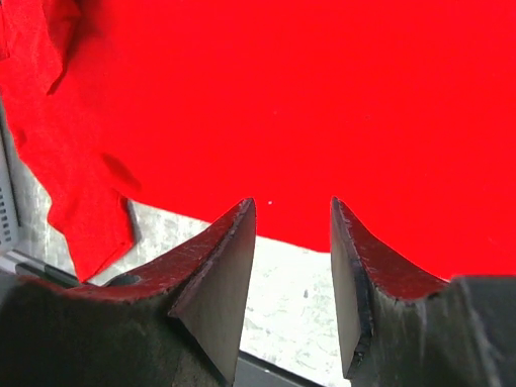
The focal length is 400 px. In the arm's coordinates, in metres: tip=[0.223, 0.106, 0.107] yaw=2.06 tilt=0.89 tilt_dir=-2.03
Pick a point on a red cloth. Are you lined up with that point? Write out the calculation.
Red cloth: pixel (409, 70)
Spot straight below the gripper: (399, 164)
Error right in the image ~ 0.003 m
Error up in the image ~ 0.053 m
Image right, in the arm's axes = (cos(yaw), sin(yaw)) = (cos(2.06), sin(2.06)) = (-0.470, 0.883)
Image up, in the arm's axes = (-sin(yaw), cos(yaw)) = (-0.883, -0.470)
Move = error right * image right + error up * image up = 0.003 * (-0.470, 0.883) + 0.053 * (-0.883, -0.470) = (-0.048, -0.022) m
Goal = tip + move = (0.223, 0.106) + (-0.048, -0.022) = (0.175, 0.084) m
Distance to move = sqrt((-0.048)**2 + (-0.022)**2) = 0.053 m
Lined up (within 0.02 m)? 0.053 >= 0.02, so no
